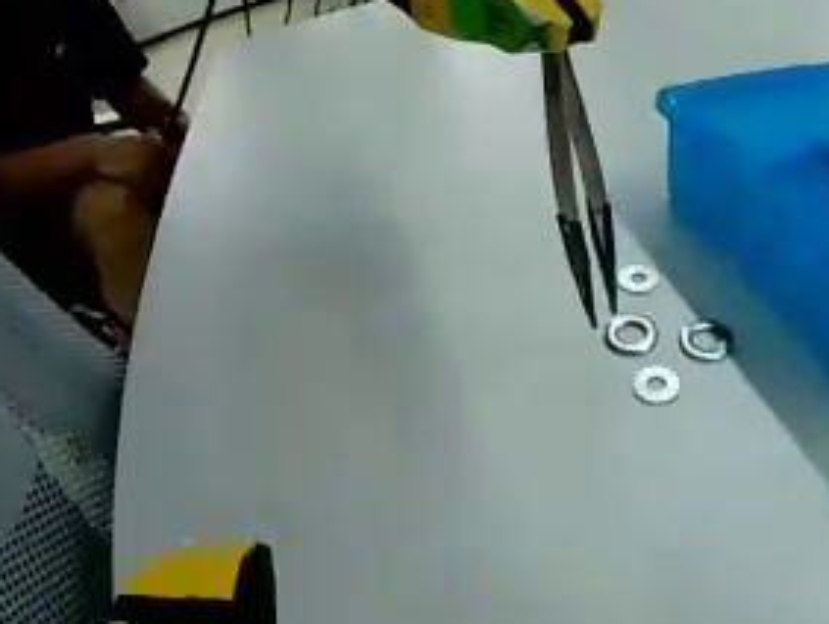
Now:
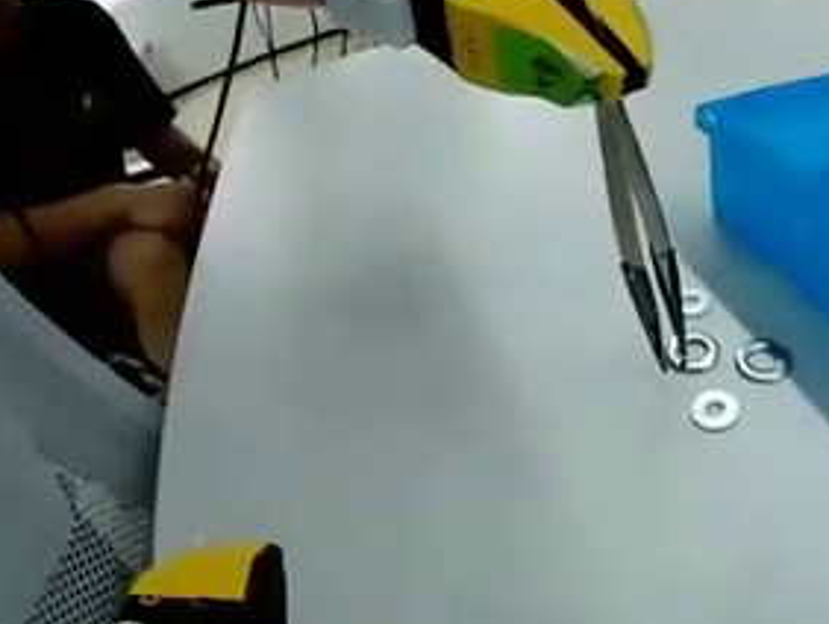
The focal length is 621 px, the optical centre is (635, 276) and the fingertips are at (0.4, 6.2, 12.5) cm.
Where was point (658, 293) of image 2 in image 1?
[592, 248]
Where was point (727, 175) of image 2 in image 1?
[683, 159]
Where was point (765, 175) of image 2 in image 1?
[722, 161]
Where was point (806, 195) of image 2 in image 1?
[761, 183]
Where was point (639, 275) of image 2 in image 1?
[574, 228]
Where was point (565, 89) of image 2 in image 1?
[514, 37]
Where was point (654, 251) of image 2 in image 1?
[590, 206]
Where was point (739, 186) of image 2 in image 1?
[694, 171]
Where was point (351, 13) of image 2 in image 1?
out of view
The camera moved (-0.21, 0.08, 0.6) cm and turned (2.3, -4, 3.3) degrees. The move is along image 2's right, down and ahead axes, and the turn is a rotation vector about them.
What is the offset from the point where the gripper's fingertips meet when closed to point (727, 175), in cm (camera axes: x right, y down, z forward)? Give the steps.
Match in image 1: (683, 159)
Lens distortion: small
With the camera's turn undone = (683, 159) rotated by (-2.3, 4, -3.3) degrees = (720, 180)
Disparity in x = 720 - 727 = -7 px, too small to triangulate
Estimated depth: about 25.6 cm
Right of the camera: about 3.9 cm
Down from the camera: about -4.3 cm
Offset = (right, down, depth) - fingertips = (3.9, -4.3, 25.6) - (0.4, 6.2, 12.5) = (3.5, -10.5, 13.1) cm
Between the fingers? no
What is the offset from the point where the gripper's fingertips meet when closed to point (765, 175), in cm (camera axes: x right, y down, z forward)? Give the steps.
Match in image 1: (722, 161)
Lens distortion: small
With the camera's turn undone = (722, 161) rotated by (-2.3, 4, -3.3) degrees = (760, 179)
Disparity in x = 760 - 765 = -5 px, too small to triangulate
Estimated depth: about 22.9 cm
Right of the camera = (x - centre x) * depth / focal length = (765 - 635) * 22.9 / 621 = 4.8 cm
Down from the camera = (y - centre y) * depth / focal length = (175 - 276) * 22.9 / 621 = -3.7 cm
Offset = (right, down, depth) - fingertips = (4.8, -3.7, 22.9) - (0.4, 6.2, 12.5) = (4.4, -9.9, 10.4) cm
Between the fingers? no
